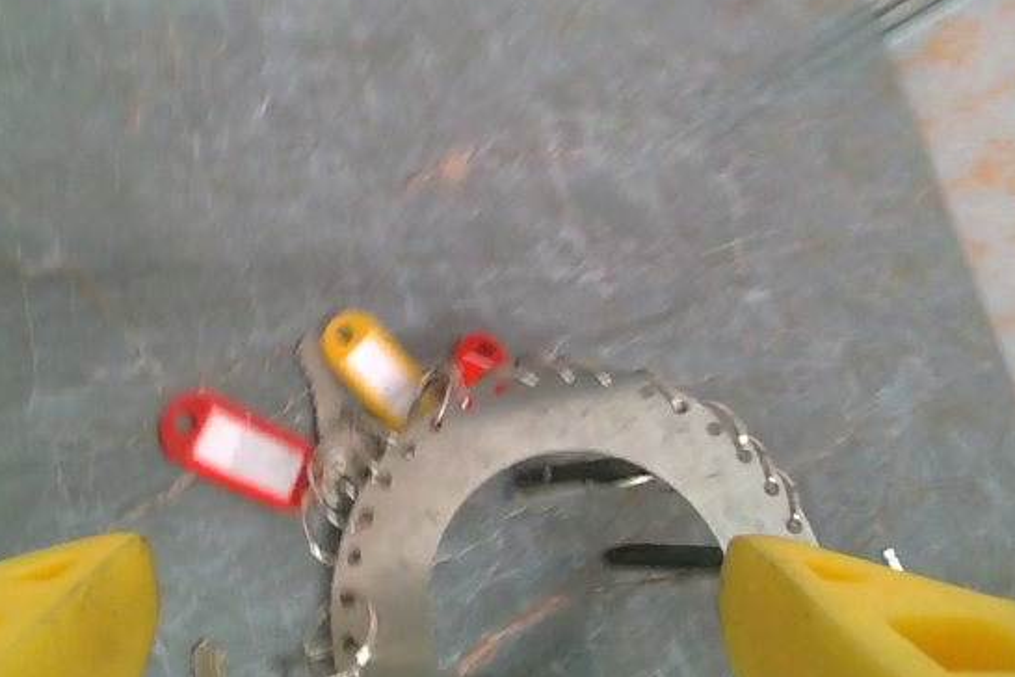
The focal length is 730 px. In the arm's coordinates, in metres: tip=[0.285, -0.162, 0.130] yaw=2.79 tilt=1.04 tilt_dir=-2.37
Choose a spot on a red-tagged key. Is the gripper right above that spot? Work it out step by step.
Red-tagged key: at (237, 447)
Going straight down, the gripper lands at: (157, 606)
Offset right in the picture ≈ 0.015 m
Offset up in the picture ≈ 0.042 m
Picture right, in the arm's axes = (cos(yaw), sin(yaw)) = (cos(2.79), sin(2.79)) = (-0.939, 0.344)
Picture up, in the arm's axes = (-sin(yaw), cos(yaw)) = (-0.344, -0.939)
Move = offset right × picture right + offset up × picture up = 0.015 × (-0.939, 0.344) + 0.042 × (-0.344, -0.939) = (-0.029, -0.034) m
New position = tip + move = (0.285, -0.162) + (-0.029, -0.034) = (0.256, -0.196) m
Length of the move = √((-0.029)² + (-0.034)²) = 0.045 m
Lined up (within 0.02 m)? 0.045 ≥ 0.02, so no
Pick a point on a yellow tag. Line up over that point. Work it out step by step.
Yellow tag: at (372, 367)
Going straight down, the gripper lands at: (157, 606)
Offset right in the picture ≈ 0.054 m
Offset up in the picture ≈ 0.072 m
Picture right, in the arm's axes = (cos(yaw), sin(yaw)) = (cos(2.79), sin(2.79)) = (-0.939, 0.344)
Picture up, in the arm's axes = (-sin(yaw), cos(yaw)) = (-0.344, -0.939)
Move = offset right × picture right + offset up × picture up = 0.054 × (-0.939, 0.344) + 0.072 × (-0.344, -0.939) = (-0.075, -0.049) m
New position = tip + move = (0.285, -0.162) + (-0.075, -0.049) = (0.210, -0.211) m
Length of the move = √((-0.075)² + (-0.049)²) = 0.090 m
Lined up already (within 0.02 m)? 0.090 ≥ 0.02, so no
